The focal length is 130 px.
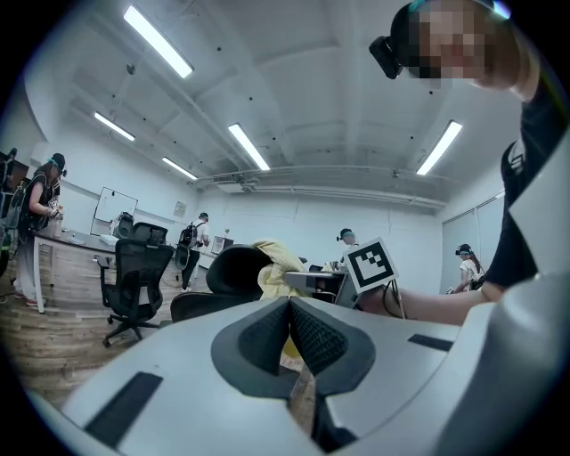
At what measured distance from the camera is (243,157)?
3327mm

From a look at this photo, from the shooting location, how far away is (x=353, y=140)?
252.5 cm

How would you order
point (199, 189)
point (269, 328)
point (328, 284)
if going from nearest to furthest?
point (269, 328) < point (328, 284) < point (199, 189)

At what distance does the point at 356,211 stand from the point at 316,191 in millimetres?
1184

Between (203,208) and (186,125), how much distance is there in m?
3.23

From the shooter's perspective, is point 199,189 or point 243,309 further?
point 199,189

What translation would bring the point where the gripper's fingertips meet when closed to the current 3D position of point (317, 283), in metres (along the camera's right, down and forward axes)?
(0.045, 0.040, 0.107)

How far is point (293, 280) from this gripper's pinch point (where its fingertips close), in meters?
0.14

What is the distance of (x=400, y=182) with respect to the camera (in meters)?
2.75

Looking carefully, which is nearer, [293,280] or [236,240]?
[293,280]

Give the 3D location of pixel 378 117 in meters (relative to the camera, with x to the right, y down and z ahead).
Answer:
(1.756, -2.127, 1.804)

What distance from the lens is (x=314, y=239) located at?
3.44 meters

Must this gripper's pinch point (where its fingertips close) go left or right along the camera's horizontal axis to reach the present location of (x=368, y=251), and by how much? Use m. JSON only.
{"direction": "right", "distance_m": 0.114}

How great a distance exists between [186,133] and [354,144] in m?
4.21

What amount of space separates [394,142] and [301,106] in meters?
2.15

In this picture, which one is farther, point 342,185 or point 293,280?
point 342,185

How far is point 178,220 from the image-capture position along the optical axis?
4.43 metres

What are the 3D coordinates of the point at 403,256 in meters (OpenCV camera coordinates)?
(2.924, 0.674, 2.690)

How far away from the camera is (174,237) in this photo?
4.34 meters

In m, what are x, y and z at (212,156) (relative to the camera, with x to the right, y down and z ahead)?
(-2.255, -2.228, 3.521)

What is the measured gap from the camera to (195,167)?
3.99m

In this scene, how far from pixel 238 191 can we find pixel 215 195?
123.4 cm

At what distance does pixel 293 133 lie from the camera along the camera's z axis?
2711 millimetres

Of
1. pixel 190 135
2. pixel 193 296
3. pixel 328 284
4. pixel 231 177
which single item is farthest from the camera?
pixel 231 177

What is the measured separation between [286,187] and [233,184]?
1772 millimetres

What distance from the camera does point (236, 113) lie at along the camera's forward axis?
2.21 metres

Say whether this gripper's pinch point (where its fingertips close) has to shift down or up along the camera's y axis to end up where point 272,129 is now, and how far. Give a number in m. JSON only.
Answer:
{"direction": "up", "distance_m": 2.269}
